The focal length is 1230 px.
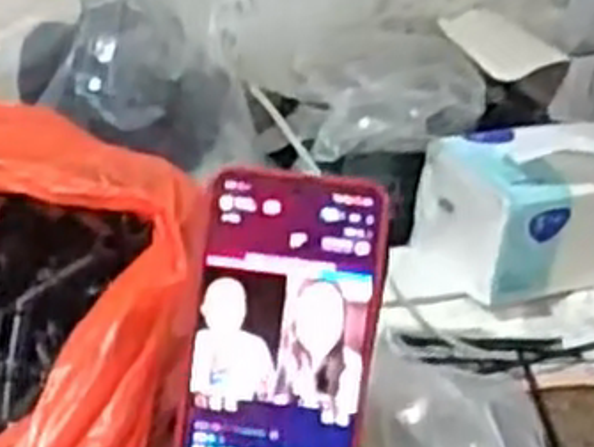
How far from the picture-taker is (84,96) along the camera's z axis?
29.40 inches

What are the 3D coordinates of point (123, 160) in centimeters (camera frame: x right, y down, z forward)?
(-8.9, -3.2, 62.5)

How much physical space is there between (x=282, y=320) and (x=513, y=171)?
281mm

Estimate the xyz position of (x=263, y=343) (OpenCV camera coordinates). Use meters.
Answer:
(-0.014, 0.051, 0.522)

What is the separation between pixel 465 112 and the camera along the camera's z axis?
815 mm

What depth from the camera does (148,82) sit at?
743mm

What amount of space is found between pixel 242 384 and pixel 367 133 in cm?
31.3

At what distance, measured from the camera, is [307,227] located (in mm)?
522

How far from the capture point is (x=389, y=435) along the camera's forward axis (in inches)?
23.33

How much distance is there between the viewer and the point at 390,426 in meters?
0.593

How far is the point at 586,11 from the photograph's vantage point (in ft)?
3.173

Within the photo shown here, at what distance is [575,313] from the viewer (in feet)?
2.627

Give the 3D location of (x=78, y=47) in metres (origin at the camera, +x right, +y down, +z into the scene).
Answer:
(-0.136, -0.110, 0.759)

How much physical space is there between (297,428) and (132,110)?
0.283 meters

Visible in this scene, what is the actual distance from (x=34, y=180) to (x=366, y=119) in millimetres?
279

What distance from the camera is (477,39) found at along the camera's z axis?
95.8cm
